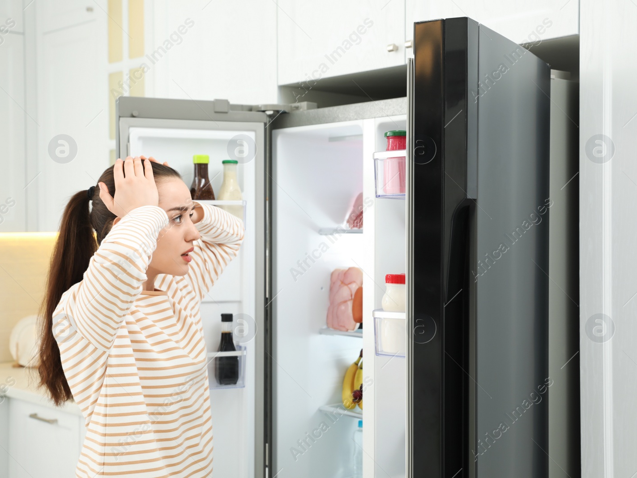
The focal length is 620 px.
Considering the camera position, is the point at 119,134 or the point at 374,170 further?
the point at 119,134

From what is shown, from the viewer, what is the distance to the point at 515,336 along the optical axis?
954 millimetres

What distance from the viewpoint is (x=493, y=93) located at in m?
0.83

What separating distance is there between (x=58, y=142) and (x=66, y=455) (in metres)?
1.14

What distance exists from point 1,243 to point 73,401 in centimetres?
92

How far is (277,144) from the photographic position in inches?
66.3

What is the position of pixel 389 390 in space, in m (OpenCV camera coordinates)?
(0.17, 0.36, 1.48)

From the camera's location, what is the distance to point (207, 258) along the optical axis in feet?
5.01

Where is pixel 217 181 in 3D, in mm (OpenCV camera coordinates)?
(-274, -156, 1695)

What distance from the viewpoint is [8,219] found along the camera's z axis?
239 cm

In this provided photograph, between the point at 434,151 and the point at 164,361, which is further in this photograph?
the point at 164,361

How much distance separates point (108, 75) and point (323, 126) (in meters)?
1.06

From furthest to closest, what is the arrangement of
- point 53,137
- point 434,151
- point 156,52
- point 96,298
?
point 53,137 > point 156,52 > point 96,298 > point 434,151

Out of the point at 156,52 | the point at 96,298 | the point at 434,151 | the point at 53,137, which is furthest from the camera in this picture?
the point at 53,137

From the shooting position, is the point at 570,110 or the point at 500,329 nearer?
the point at 500,329

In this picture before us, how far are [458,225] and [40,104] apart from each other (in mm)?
2155

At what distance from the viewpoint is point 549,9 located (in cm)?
119

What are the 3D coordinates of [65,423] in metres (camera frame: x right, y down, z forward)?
(-0.85, 0.62, 2.12)

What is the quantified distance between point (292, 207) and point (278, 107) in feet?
0.90

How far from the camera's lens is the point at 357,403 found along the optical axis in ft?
5.82

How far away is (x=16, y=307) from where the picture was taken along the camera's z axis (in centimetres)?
273

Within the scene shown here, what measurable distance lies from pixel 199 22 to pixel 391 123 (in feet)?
2.46

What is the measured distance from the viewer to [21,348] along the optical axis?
2.61 m
